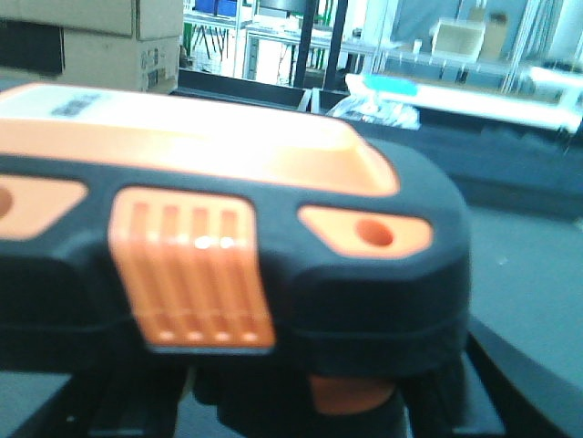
<question>Depth to the spot at (143, 173), please. No need to be exact.</question>
<answer>Approx. 7 centimetres.</answer>
<question>Which object, the spot at (563, 245) or the spot at (108, 138), has more distance to the camera?</question>
<answer>The spot at (563, 245).</answer>
<question>How far off is the spot at (273, 184) from the spot at (143, 173)? No need to be exact.</question>
<answer>Approx. 2 centimetres.</answer>
<question>Distance from camera to the spot at (150, 131): does it exceed 20 centimetres?</question>
<answer>Nope.</answer>
<question>Along the viewing direction, how far away is the spot at (107, 368)? No need to be exact.</question>
<answer>Approx. 7 centimetres.</answer>
